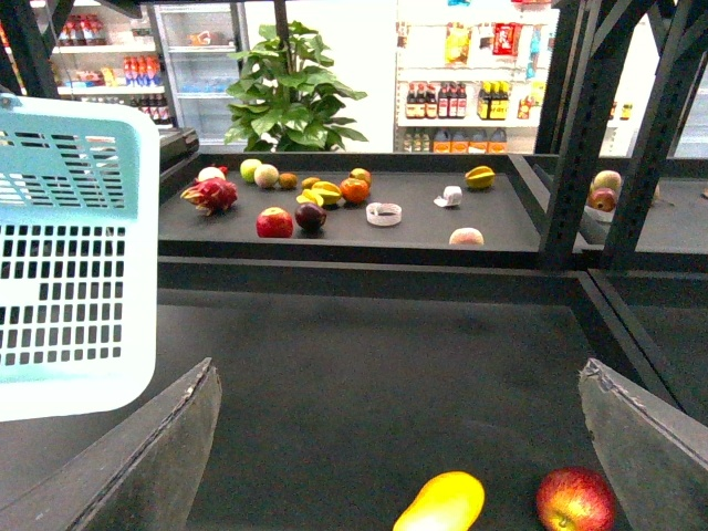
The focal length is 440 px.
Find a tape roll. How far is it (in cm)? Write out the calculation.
Pixel: (382, 215)
Opposite edges: (366, 214), (401, 214)
Apparent span = 401 - 366 = 35 px
True span ≈ 9.4 cm
Distance from the camera = focal length * true span / apparent span = 440 * 9.4 / 35 = 118.2 cm
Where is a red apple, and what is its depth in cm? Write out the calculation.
Pixel: (273, 224)
Opposite edges: (257, 222), (292, 222)
Apparent span = 292 - 257 = 35 px
True span ≈ 8.8 cm
Distance from the camera = focal length * true span / apparent span = 440 * 8.8 / 35 = 110.6 cm
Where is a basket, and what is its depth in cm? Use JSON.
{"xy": [80, 163], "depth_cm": 44.1}
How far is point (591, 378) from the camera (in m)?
0.096
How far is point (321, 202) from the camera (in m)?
1.276
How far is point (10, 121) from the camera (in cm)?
38.2
